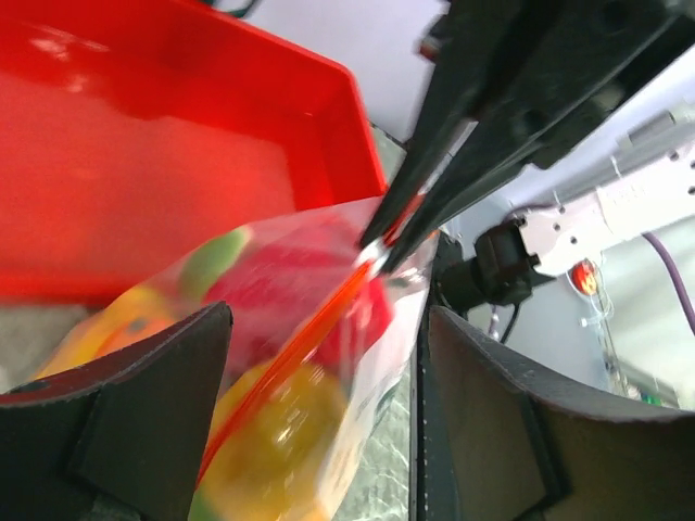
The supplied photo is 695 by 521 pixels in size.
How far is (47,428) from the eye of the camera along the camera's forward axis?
6.0 centimetres

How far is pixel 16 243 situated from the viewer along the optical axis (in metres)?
0.294

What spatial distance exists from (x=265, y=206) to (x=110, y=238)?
15.6 centimetres

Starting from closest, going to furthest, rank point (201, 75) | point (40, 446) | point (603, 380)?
point (40, 446), point (201, 75), point (603, 380)

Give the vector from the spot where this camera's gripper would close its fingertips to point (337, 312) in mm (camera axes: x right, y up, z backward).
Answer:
(3, -1, -13)

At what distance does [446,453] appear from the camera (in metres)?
0.467

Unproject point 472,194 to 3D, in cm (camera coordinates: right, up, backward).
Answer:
(5.2, 2.8, -17.4)

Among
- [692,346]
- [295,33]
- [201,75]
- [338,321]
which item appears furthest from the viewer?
[692,346]

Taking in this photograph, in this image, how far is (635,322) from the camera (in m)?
1.324

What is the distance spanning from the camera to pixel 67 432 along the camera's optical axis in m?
0.064

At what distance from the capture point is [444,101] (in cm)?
13.1

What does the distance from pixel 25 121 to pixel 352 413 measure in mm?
347

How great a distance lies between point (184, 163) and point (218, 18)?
5.60 inches

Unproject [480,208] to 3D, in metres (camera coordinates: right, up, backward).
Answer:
(0.236, 0.095, -0.744)

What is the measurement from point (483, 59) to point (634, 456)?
10.6 cm

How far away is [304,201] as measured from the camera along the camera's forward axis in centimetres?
48.5

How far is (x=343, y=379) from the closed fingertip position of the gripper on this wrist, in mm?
35

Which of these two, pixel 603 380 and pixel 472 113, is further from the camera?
pixel 603 380

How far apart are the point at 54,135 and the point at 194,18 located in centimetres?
16.6

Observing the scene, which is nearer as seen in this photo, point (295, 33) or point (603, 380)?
point (295, 33)

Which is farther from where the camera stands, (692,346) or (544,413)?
(692,346)

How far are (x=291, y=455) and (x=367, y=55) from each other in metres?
0.586

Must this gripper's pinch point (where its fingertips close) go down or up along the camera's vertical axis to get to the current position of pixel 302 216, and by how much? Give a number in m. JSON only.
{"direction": "up", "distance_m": 0.041}

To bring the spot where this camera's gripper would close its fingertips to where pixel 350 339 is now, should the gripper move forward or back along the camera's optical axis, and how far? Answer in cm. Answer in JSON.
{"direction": "forward", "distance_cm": 2.7}

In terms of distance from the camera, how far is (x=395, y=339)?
194 mm

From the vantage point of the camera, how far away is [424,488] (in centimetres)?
43.2

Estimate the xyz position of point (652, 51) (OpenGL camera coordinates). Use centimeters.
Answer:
(8.8, 6.1, -12.1)
